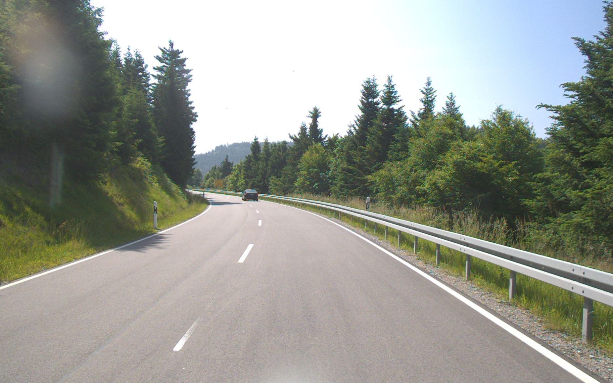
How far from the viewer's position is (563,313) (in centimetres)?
649

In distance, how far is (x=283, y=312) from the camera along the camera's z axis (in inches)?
268

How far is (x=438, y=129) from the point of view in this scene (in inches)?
1382

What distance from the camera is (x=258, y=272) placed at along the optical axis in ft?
33.3

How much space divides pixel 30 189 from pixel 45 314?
41.6ft

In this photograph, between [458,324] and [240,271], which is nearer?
[458,324]

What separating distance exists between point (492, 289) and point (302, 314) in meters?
3.73

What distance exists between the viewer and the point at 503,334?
230 inches

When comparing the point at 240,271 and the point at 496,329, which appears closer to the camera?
the point at 496,329

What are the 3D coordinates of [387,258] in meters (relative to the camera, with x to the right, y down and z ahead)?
(1.90, 1.49, 12.56)

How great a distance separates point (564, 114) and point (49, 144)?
1824 centimetres

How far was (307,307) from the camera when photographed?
718 centimetres

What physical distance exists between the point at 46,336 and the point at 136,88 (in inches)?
2112

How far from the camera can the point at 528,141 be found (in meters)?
29.6

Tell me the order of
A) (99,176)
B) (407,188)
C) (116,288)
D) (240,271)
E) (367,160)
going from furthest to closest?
(367,160) > (407,188) > (99,176) > (240,271) > (116,288)

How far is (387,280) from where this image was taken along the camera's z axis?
931 centimetres

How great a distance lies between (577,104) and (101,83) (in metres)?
17.7

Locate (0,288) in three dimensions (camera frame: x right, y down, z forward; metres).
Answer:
(-4.99, 1.51, 8.77)

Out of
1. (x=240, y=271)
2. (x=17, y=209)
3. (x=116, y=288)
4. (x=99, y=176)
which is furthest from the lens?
(x=99, y=176)

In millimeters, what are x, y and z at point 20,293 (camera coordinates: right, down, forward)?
(-4428, 1501, 8309)

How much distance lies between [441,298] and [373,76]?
53.9 metres

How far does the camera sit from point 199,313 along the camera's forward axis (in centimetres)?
663
